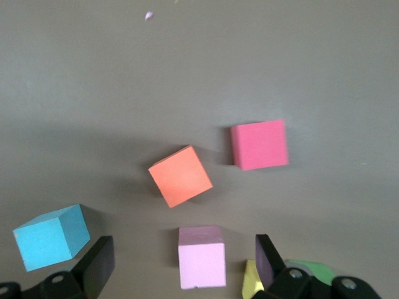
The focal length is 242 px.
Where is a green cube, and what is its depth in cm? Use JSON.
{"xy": [312, 267], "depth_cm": 36.2}
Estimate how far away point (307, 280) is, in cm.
9.9
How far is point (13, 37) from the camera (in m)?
0.342
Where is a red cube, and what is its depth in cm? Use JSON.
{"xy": [259, 143], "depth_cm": 30.5}
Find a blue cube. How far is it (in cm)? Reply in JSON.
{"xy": [51, 236], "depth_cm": 30.6}
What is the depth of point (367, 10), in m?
0.354
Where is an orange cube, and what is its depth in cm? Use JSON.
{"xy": [181, 175], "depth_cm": 30.1}
